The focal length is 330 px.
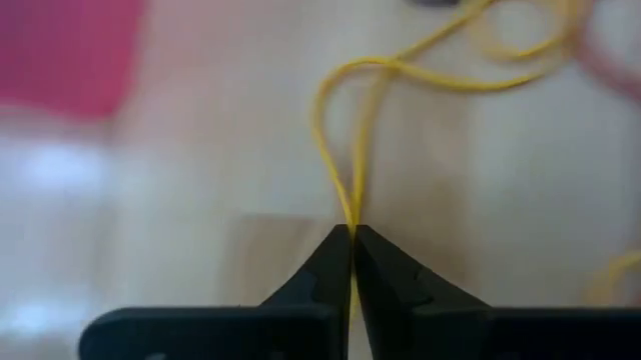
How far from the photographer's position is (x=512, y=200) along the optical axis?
9.9cm

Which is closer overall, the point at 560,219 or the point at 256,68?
the point at 560,219

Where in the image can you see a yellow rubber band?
[341, 130]

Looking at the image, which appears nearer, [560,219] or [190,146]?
[560,219]

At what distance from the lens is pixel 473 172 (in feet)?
0.336

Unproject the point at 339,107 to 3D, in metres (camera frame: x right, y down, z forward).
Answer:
(0.005, -0.027, 0.114)

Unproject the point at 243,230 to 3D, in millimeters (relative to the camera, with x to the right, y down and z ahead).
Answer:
(-29, 18, 119)

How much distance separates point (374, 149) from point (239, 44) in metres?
0.067

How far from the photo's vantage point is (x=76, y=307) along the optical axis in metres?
0.134

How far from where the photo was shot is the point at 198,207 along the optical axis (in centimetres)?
12.4

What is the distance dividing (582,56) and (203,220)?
13.7 centimetres

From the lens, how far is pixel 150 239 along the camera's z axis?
5.05 inches

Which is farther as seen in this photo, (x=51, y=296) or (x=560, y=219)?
(x=51, y=296)

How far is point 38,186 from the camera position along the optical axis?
0.470 ft

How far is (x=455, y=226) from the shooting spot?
103 mm

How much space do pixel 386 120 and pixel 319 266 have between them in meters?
0.058

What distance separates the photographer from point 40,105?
0.476 ft
